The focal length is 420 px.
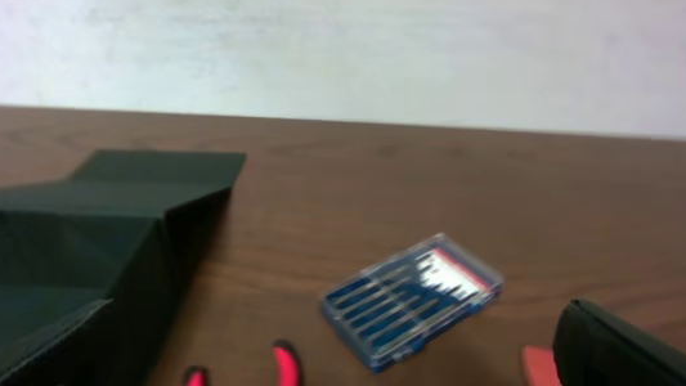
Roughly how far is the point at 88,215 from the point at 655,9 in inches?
24.46

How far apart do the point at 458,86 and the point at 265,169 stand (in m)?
0.279

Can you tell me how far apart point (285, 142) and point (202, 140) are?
11.2 cm

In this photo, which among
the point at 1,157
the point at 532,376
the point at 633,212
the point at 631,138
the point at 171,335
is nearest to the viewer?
the point at 532,376

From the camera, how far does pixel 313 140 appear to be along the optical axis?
0.560 m

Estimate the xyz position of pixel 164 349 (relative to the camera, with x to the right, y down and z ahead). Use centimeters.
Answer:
(-12.4, 10.8, 28.4)

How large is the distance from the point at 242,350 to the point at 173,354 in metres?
0.047

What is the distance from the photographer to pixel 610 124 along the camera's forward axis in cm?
57.0

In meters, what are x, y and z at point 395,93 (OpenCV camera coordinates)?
(0.071, -0.137, 0.574)

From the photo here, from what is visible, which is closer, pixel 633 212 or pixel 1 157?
pixel 633 212

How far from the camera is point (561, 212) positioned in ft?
1.427

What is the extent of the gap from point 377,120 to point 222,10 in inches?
10.13

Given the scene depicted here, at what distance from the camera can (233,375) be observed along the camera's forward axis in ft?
0.888

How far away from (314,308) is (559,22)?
44.9 centimetres

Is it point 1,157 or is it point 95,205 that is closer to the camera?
point 95,205

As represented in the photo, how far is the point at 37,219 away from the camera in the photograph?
28.4 cm

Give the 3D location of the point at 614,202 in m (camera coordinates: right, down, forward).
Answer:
(0.283, 0.010, 0.451)

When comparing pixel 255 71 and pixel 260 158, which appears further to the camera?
pixel 255 71

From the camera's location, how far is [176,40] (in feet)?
1.847

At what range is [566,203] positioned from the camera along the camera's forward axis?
0.449m

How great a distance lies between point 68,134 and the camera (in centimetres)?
56.0

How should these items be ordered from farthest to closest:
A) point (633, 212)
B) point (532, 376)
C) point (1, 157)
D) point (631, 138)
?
point (631, 138) > point (1, 157) > point (633, 212) > point (532, 376)

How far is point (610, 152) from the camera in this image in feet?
1.794
